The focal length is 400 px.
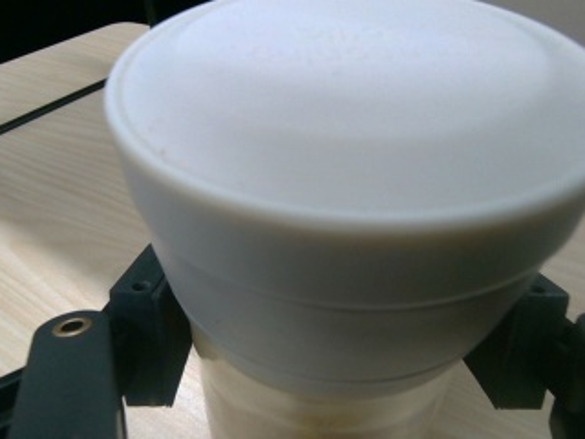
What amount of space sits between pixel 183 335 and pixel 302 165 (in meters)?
0.053

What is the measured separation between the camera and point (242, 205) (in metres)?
0.045

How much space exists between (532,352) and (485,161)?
0.044m

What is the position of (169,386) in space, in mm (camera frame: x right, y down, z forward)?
(-25, 33, 77)

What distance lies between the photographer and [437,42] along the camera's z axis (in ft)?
0.221

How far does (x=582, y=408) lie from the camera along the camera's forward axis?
64 millimetres

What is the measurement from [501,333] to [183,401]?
162 millimetres

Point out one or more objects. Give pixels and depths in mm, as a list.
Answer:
- white lid (364,172): 49 mm

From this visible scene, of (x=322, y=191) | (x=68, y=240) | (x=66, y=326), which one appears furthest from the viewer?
(x=68, y=240)

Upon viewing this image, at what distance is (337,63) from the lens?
0.209 feet

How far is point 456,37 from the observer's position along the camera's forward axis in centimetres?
6.8

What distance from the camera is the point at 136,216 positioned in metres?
0.295

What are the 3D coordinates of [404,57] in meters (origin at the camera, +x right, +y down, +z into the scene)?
(0.018, -0.026, 0.064)

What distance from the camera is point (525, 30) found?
70 mm

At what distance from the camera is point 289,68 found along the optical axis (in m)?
0.062

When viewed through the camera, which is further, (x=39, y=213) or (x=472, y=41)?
(x=39, y=213)

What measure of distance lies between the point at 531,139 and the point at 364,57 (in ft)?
0.091

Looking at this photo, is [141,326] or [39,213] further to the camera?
[39,213]
